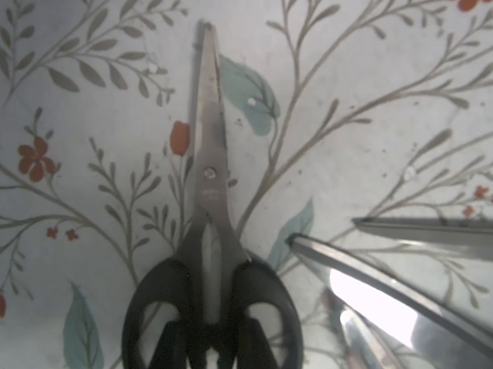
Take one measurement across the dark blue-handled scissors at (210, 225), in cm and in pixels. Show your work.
Physical size ≈ 9.6 cm
Opposite edges: (208, 24), (212, 347)
Apparent size = √((212 - 208)² + (347 - 24)²) = 323 px
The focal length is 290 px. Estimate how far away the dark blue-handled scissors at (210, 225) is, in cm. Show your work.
Distance from the camera = focal length · physical size / apparent size = 290 · 9.6 / 323 = 8.6 cm
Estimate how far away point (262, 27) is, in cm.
8.4
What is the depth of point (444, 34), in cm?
8.2
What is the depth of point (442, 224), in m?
0.088
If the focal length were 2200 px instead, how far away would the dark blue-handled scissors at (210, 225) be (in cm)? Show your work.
Distance from the camera = focal length · physical size / apparent size = 2200 · 9.6 / 323 = 65.4 cm
